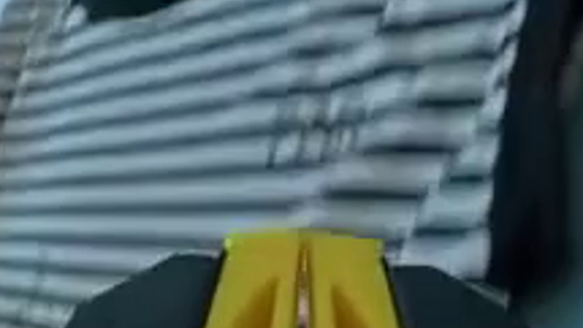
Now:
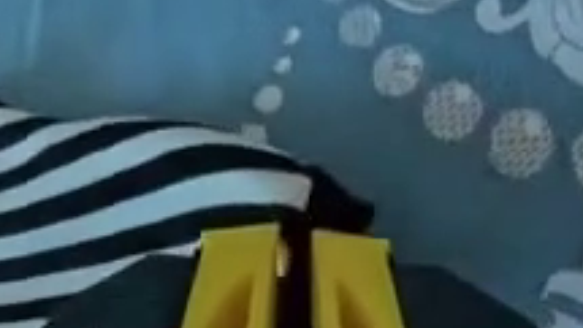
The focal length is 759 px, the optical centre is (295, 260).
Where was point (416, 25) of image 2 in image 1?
out of view
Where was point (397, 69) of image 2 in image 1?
out of view
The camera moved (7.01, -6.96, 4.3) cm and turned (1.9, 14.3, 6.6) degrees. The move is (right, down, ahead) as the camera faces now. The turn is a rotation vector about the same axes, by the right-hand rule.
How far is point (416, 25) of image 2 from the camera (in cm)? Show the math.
Match in image 1: out of view, so can't triangulate
Depth ≈ 30.2 cm
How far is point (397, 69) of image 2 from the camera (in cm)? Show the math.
Match in image 1: out of view, so can't triangulate
Depth ≈ 30.2 cm
